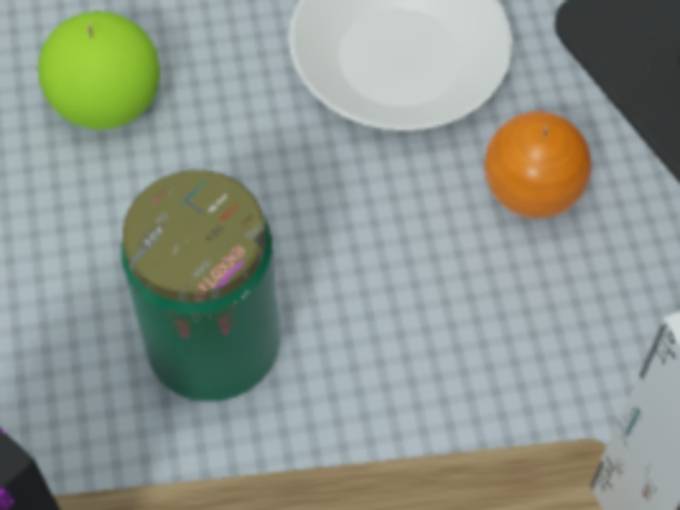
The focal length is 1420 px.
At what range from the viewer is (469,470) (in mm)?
800

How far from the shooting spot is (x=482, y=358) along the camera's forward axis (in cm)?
83.5

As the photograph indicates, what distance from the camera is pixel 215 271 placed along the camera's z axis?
707 mm

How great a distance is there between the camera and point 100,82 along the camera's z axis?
0.858m

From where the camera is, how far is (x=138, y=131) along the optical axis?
911 mm

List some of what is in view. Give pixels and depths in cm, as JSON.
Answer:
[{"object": "jar", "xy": [202, 284], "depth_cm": 70.4}]

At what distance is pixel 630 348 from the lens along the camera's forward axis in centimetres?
83.8
